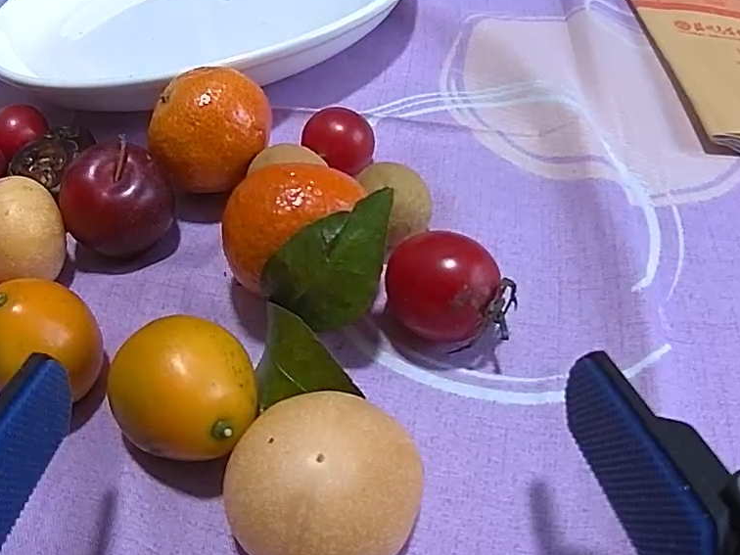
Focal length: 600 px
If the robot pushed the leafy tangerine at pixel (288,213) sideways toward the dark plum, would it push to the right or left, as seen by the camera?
left
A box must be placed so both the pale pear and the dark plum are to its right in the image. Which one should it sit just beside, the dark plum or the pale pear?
the dark plum
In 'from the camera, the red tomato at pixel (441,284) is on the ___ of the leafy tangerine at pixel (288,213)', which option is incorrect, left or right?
left
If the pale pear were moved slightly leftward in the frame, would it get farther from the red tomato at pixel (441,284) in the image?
yes
